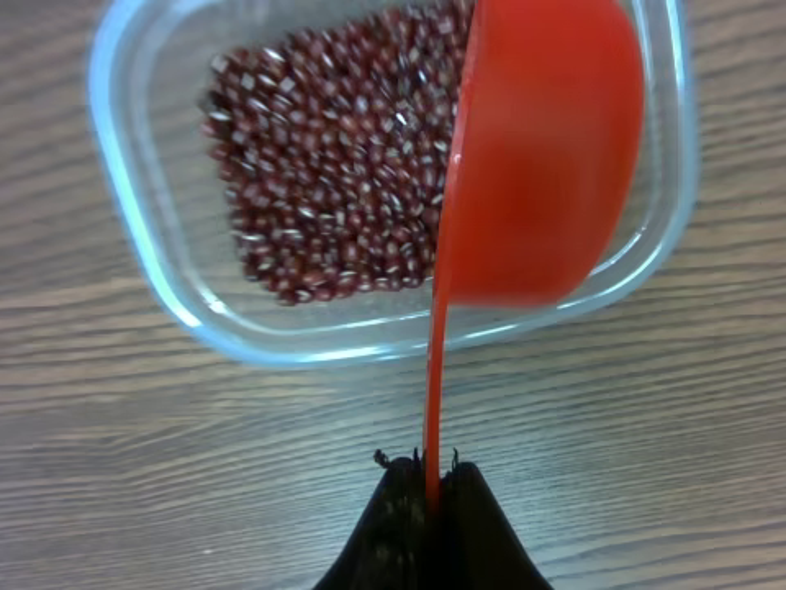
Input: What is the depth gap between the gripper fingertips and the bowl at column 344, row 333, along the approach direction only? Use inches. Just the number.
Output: 2.7
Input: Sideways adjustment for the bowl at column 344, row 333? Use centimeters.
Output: 3.2 left
